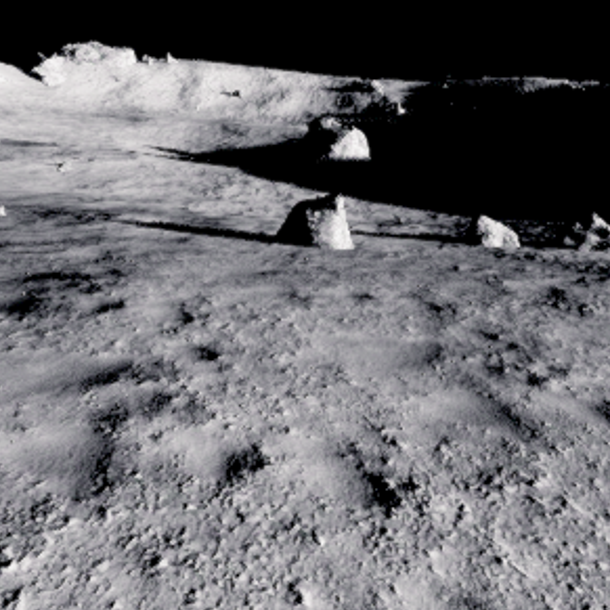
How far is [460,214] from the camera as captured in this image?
1310 inches

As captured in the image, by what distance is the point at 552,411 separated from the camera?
25.2 feet

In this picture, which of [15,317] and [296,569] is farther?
[15,317]

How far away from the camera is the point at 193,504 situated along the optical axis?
197 inches

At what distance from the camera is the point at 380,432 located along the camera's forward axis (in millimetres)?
6647

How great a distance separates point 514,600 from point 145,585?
2.22 m

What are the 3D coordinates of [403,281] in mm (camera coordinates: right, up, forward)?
(1648, 499, 12623)

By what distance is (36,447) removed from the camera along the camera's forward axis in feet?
17.4

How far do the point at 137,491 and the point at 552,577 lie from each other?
2741 mm

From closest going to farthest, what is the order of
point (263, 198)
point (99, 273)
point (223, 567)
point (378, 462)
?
point (223, 567), point (378, 462), point (99, 273), point (263, 198)

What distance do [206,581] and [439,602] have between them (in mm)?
1376

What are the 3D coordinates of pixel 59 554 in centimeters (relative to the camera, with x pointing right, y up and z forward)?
(-151, -149, 422)

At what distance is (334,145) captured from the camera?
40561mm

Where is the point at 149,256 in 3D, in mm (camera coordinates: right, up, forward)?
(-3028, 931, 12774)

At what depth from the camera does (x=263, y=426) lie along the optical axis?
20.8 ft

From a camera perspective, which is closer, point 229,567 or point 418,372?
point 229,567

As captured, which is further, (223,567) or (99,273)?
(99,273)

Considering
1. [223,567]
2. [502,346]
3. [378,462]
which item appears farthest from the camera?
[502,346]

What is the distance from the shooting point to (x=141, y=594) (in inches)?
160

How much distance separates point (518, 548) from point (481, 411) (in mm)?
2238

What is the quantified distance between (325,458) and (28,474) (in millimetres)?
2398

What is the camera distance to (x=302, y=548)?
15.7 feet

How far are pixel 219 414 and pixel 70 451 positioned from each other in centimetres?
152
